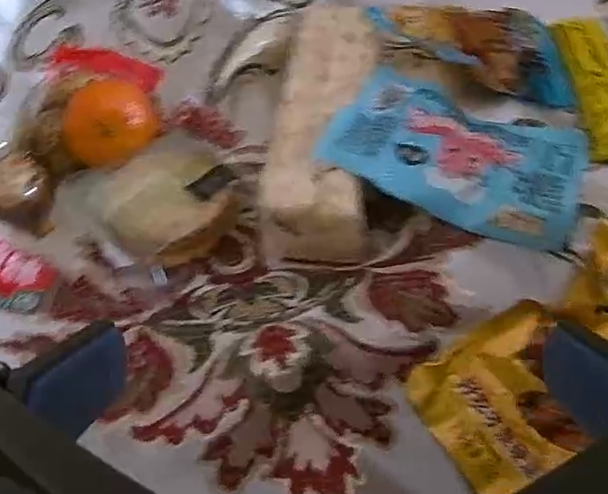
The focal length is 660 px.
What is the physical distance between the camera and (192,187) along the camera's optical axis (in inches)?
9.13

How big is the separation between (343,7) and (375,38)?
4.0 centimetres

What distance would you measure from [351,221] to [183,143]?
0.077 metres

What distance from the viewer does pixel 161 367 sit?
7.08 inches

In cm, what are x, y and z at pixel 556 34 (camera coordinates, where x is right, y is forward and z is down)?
(12.1, 28.5, -10.0)

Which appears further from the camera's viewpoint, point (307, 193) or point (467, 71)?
point (467, 71)

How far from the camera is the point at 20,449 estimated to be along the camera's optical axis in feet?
0.241

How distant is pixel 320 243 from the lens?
219 mm

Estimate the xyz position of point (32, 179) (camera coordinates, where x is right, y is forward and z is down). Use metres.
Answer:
(-0.111, 0.250, -0.025)

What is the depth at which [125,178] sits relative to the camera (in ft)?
0.759

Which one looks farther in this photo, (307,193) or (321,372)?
(307,193)

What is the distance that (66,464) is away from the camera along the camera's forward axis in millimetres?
72

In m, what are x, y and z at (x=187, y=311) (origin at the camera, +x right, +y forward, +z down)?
(-0.038, 0.214, 0.022)

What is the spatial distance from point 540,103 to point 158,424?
0.200 metres

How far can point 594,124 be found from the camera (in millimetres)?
238

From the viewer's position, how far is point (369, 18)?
27.7 cm

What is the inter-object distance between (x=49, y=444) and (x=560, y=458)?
0.143m

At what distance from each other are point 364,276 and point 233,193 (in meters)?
0.062

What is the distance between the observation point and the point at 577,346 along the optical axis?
11.7 centimetres

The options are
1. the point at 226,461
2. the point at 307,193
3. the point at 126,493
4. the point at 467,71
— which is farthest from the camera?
the point at 467,71

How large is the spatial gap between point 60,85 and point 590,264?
0.231 meters

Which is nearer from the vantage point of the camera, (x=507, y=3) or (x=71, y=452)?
(x=71, y=452)

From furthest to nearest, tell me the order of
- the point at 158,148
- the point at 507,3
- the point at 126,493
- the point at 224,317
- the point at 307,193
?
the point at 507,3 > the point at 158,148 > the point at 307,193 > the point at 224,317 > the point at 126,493
